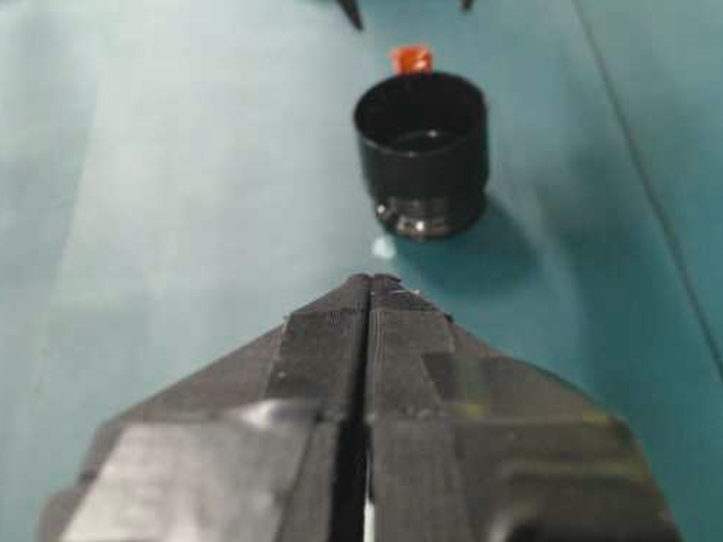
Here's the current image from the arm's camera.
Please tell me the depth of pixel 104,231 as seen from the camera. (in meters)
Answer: About 0.544 meters.
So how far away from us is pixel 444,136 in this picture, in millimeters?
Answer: About 523 millimeters.
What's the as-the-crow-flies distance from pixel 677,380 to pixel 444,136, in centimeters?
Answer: About 19.7 centimeters.
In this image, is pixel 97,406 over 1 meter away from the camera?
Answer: No.
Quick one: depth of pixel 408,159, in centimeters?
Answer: About 44.4 centimeters.
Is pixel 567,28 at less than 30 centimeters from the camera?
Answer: No.
